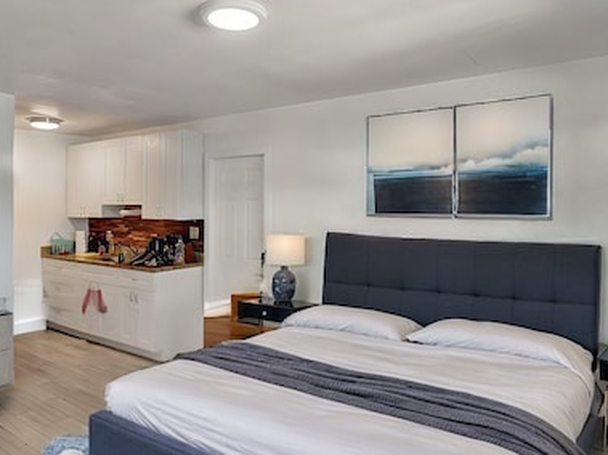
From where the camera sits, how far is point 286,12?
2.40 metres

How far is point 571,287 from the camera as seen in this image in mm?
3293

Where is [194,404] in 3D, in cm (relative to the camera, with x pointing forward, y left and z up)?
(213, 47, -75)

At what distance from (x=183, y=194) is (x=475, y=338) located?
3.17 m

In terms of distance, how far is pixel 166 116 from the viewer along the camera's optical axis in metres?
5.02

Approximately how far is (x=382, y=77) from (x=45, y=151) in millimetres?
4319

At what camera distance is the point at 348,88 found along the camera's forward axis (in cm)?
400

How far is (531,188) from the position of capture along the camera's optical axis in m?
3.52

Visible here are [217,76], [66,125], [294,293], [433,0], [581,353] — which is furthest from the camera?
[66,125]

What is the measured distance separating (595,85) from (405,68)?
3.95 ft

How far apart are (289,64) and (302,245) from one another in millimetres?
1574

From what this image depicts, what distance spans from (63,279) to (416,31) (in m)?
4.69

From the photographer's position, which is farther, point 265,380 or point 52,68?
point 52,68

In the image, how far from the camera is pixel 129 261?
5.15 metres

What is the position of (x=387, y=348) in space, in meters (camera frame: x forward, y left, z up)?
(3.12, -0.50, -0.74)

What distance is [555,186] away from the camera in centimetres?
347

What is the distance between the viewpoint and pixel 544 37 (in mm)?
2880

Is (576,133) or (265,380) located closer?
(265,380)

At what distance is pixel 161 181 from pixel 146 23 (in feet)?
9.31

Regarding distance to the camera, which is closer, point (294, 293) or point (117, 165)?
point (294, 293)

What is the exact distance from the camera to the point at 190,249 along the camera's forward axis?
5.49 meters

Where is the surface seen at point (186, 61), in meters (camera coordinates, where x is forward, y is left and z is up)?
(3.17, 0.77, 1.08)

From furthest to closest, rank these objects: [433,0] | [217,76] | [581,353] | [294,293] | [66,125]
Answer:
[66,125], [294,293], [217,76], [581,353], [433,0]
